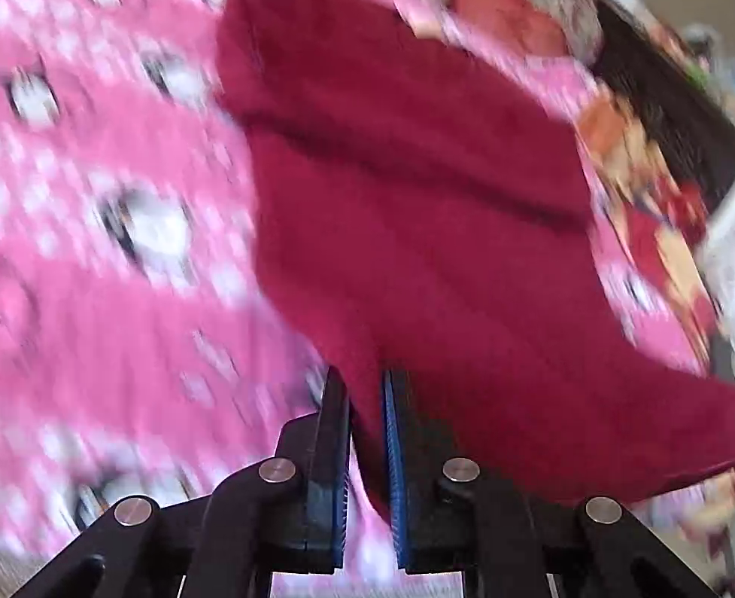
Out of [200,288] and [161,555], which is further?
[200,288]

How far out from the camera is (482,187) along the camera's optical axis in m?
0.374

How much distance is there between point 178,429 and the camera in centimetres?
17.7

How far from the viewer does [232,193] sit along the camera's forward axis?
0.258 m

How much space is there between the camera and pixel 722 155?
0.935m

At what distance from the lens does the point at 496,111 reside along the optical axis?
0.430 m

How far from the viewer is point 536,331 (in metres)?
0.314

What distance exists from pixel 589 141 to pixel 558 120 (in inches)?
9.27

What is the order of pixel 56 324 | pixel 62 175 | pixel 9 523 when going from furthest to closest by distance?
pixel 62 175, pixel 56 324, pixel 9 523

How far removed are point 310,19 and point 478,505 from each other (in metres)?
0.390

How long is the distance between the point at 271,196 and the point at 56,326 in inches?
5.39

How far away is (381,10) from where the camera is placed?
1.287 ft

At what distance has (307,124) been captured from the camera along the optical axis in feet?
0.959

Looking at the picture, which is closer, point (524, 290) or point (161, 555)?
point (161, 555)

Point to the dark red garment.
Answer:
(429, 248)

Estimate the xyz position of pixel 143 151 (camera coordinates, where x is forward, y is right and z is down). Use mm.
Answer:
(235, -129, -84)

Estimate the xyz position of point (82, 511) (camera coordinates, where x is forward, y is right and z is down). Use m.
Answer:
(0.136, -0.105, 0.081)

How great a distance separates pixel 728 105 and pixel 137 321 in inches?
65.77
